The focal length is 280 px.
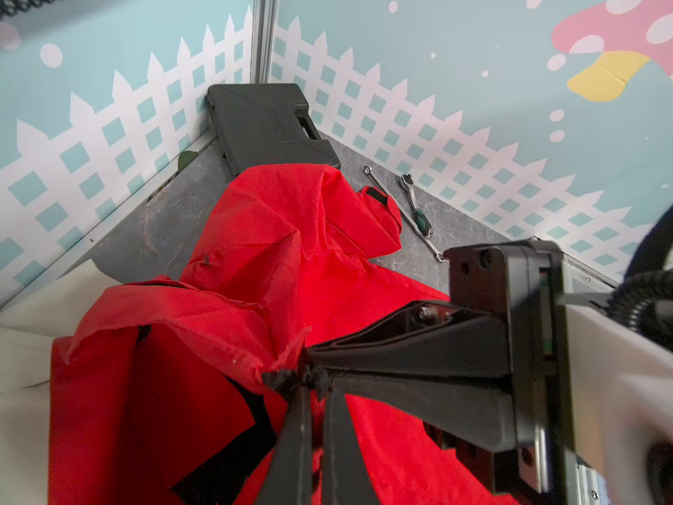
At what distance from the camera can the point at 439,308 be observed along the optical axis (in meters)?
0.15

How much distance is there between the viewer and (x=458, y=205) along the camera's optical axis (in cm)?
70.5

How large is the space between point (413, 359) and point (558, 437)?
0.06 meters

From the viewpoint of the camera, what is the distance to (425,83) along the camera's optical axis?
54.1 centimetres

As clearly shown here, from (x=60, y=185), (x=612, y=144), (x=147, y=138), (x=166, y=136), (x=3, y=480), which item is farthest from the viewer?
(x=612, y=144)

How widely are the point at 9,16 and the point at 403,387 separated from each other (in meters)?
0.41

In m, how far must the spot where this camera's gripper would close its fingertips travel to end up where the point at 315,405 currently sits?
0.001

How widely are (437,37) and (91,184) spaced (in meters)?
0.58

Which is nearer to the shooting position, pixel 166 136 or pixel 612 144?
pixel 166 136

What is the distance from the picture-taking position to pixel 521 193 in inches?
24.72

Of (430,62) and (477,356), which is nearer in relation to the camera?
(477,356)

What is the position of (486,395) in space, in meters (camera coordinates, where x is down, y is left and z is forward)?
(0.050, -0.056, 0.112)

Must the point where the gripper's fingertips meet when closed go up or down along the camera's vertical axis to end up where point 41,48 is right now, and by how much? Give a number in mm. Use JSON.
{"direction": "up", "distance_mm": 234}

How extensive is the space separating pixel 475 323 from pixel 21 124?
43.0cm

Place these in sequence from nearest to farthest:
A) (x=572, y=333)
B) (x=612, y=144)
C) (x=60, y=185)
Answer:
(x=572, y=333) < (x=60, y=185) < (x=612, y=144)

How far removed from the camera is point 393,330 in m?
0.14

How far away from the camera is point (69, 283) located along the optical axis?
1.029ft

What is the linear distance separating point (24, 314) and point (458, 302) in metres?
0.43

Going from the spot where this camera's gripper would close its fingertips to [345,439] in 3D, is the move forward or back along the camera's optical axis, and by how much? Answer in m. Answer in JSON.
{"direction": "back", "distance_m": 0.024}

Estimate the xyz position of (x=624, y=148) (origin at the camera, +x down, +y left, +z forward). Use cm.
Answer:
(-16.5, -48.2, 50.8)

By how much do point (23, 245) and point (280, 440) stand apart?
44.8cm

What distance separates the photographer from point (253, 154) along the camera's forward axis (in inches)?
18.06

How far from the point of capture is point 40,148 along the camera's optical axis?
28.6 cm

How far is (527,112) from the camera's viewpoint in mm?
518

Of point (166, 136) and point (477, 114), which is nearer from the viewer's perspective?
point (166, 136)

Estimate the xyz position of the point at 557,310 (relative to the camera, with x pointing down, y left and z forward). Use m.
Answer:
(0.021, -0.085, 0.117)

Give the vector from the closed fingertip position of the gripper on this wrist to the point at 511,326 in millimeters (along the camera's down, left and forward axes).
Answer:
(-21, -74, 19)
